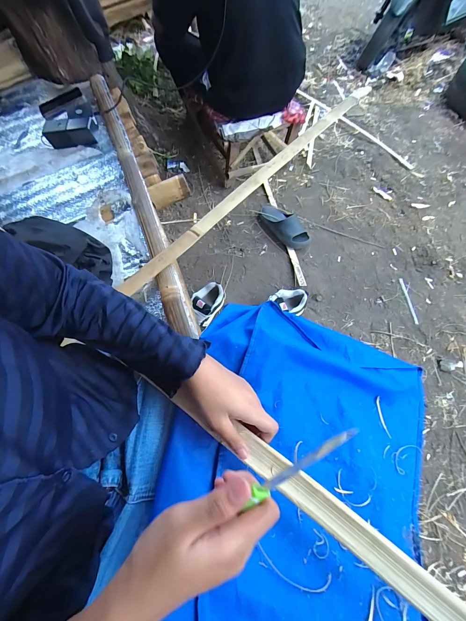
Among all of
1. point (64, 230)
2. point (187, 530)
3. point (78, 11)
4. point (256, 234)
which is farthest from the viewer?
point (256, 234)

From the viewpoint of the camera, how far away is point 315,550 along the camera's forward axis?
1.030 feet

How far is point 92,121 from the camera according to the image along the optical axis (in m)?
0.851

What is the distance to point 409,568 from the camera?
10.61 inches

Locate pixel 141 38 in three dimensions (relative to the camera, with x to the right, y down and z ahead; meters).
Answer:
(-0.677, -2.013, 1.969)

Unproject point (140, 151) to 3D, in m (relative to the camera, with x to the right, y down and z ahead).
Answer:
(-0.284, -0.486, 0.814)

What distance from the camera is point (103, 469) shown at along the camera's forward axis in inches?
11.92

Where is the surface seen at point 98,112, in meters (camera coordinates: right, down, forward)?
(-0.436, -0.644, 0.865)

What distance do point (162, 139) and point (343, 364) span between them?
4.857ft

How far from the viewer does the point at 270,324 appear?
39.3 cm

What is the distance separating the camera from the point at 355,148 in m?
1.516

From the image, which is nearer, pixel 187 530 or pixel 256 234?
pixel 187 530

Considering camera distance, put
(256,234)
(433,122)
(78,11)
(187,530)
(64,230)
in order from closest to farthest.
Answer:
(187,530), (64,230), (78,11), (256,234), (433,122)

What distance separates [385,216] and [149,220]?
1.212 meters

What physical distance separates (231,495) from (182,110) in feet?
6.207

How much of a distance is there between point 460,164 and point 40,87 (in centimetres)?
199.3

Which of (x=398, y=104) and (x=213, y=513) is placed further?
(x=398, y=104)

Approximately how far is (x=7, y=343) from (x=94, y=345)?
14.8 cm

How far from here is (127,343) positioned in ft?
1.098

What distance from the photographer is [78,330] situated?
0.335m

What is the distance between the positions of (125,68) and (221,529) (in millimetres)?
2079

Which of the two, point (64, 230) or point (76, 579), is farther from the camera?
point (64, 230)

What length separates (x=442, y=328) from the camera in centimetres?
109.3
